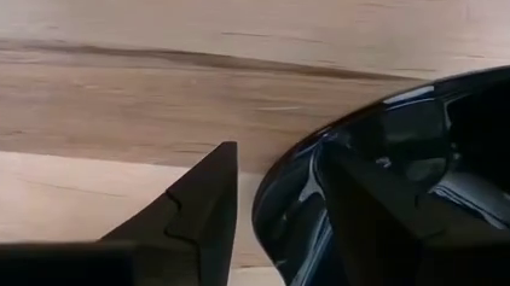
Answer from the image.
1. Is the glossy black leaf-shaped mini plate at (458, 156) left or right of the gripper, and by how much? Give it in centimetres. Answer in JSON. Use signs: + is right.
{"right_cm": 5.8}
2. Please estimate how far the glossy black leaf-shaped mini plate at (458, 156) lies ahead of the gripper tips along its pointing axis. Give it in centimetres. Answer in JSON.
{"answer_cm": 1.6}
